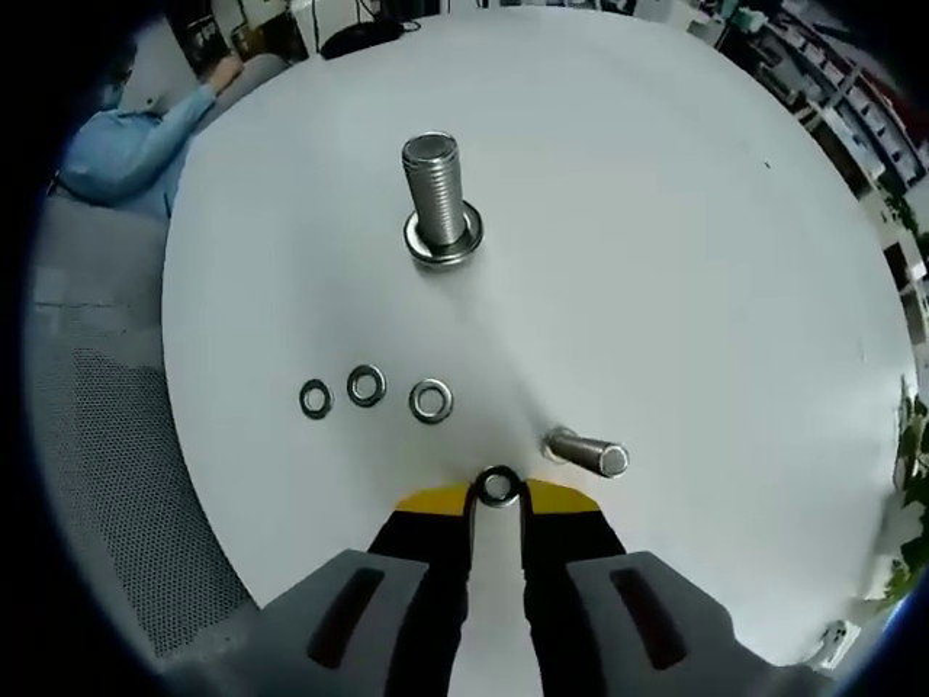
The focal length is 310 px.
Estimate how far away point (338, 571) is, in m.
0.048
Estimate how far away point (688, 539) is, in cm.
11.5
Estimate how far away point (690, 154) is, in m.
0.179
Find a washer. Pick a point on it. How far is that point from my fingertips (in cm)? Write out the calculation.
Where the fingertips would meet: pixel (515, 471), depth ≈ 12.8 cm
Washer: pixel (430, 385), depth ≈ 13.2 cm
Ahead = object depth - fingertip depth = 13.2 - 12.8 = 0.4 cm
Right of the fingertips ≈ -3.7 cm
Down from the fingertips ≈ -3.8 cm
Straight-line distance = sqrt(ahead^2 + right^2 + down^2) = sqrt(0.4^2 + (-3.7)^2 + (-3.8)^2) = 5.3 cm
